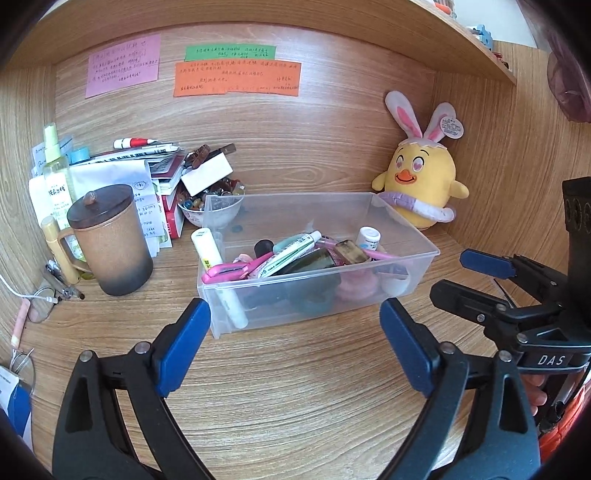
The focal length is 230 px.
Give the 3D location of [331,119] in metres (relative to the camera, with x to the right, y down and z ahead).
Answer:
(0.066, -0.221, 0.377)

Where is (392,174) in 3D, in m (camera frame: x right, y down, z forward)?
(0.189, -0.125, 0.401)

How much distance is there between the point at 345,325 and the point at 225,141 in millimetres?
332

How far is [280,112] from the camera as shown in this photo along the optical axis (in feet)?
1.14

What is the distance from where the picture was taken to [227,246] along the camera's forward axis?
12.47 inches

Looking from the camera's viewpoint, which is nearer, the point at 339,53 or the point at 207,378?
the point at 207,378

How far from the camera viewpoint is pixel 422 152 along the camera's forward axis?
34.3 cm

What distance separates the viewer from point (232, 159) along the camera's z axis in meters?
0.37

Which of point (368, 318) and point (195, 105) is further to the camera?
point (195, 105)

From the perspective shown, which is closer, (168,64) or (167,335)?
(167,335)

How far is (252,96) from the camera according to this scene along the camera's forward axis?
316 mm

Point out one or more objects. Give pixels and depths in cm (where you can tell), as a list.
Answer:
- clear plastic bin [424, 254]
- brown lidded mug [110, 239]: 17.7 cm
- small white bottle [368, 236]: 28.1 cm
- white-green tube [291, 251]: 20.9 cm
- white stick [206, 245]: 15.2 cm
- pink cutter [229, 270]: 16.6 cm

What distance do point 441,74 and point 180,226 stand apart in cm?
61.7

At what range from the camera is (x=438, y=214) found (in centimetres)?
32.7

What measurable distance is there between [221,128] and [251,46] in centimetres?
15.3

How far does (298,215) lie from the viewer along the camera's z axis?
33.2 cm

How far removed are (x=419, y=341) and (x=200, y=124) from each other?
0.39m

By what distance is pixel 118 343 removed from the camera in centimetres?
16.5
